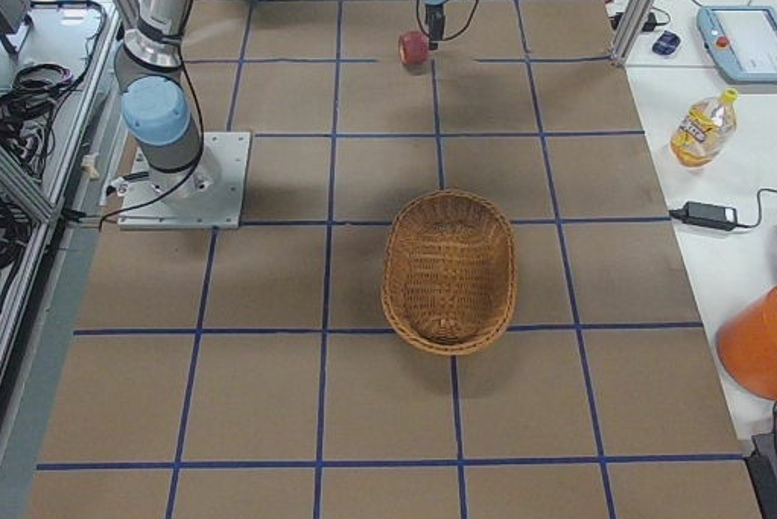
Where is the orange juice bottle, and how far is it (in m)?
(706, 125), 1.244 m
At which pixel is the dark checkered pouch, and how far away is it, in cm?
(666, 43), 151.9 cm
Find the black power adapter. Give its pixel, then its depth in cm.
(723, 218), 125.4 cm
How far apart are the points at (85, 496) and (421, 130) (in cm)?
97.3
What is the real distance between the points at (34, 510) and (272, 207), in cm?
67.6
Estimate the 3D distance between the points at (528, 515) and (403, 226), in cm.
55.5
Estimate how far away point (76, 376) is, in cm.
102.1
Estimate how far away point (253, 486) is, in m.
0.931
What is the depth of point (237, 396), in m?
1.002
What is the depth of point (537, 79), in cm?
138.3
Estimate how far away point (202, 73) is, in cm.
139.2
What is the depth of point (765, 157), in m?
1.351
